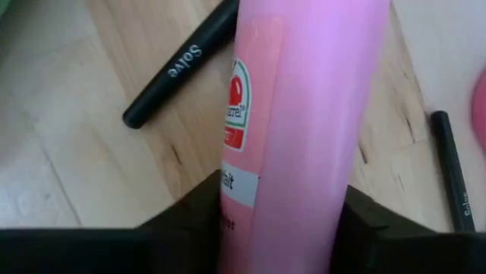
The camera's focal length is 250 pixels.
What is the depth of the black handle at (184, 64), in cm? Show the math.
True size ≈ 1.0 cm
Edge pixels: (174, 55), (193, 73)
Size in pixels = sqrt((193 - 174)^2 + (73 - 55)^2) = 26 px
Depth = focal length * true size / size in pixels = 250 * 1.0 / 26 = 9.6 cm
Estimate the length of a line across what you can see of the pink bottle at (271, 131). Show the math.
True size ≈ 3.8 cm
Edge pixels: (225, 126), (356, 142)
Size in pixels = sqrt((356 - 225)^2 + (142 - 126)^2) = 132 px
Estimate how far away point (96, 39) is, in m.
0.106
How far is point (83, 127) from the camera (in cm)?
10.9
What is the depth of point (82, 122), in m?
0.109
